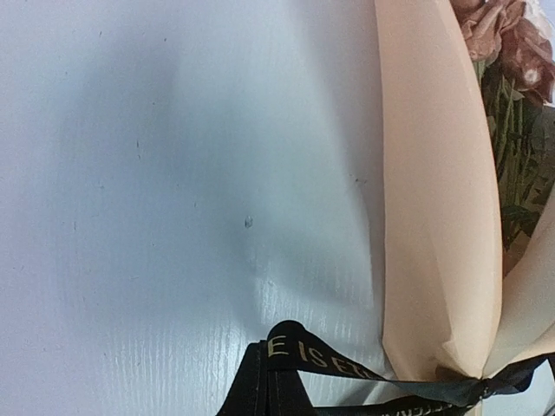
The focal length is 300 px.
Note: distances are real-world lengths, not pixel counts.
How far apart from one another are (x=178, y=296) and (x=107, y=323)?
0.125 feet

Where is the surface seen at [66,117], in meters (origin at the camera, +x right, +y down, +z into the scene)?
(-0.096, -0.040, 0.112)

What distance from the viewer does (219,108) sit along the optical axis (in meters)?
0.133

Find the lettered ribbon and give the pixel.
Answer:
[334, 359]

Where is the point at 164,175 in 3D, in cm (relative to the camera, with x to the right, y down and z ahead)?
(-4.7, -1.2, 12.6)

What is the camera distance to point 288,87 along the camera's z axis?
0.466 feet

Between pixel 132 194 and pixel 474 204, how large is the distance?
5.13 inches

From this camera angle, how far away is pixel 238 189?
0.442 ft

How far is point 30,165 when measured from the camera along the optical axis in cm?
10.7

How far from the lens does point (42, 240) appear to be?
10.9cm

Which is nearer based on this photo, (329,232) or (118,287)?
(118,287)

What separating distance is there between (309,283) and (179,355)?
74mm

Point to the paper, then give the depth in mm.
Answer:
(438, 217), 82 mm

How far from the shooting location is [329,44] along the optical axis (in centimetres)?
14.9

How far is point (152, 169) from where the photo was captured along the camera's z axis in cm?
12.4

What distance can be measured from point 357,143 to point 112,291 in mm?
144

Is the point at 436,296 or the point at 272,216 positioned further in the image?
the point at 272,216

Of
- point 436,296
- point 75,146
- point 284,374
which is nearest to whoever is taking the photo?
point 284,374

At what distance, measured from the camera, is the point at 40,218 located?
0.109 m
